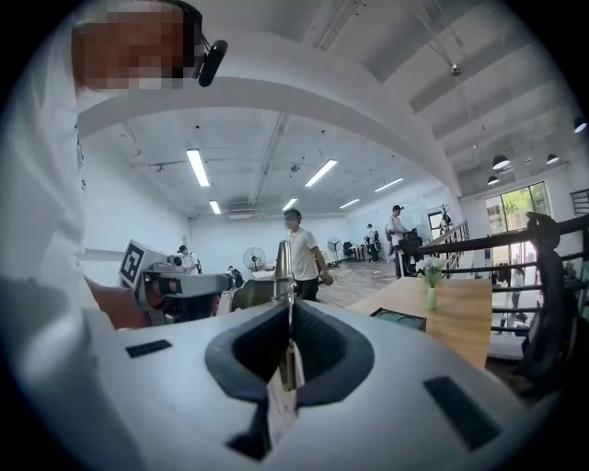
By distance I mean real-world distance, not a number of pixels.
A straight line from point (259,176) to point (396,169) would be 5.27m long.
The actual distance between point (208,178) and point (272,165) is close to 1.82m.
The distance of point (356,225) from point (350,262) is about 1.91m.
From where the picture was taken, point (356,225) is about 6.75m away.
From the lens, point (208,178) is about 3.29m away.
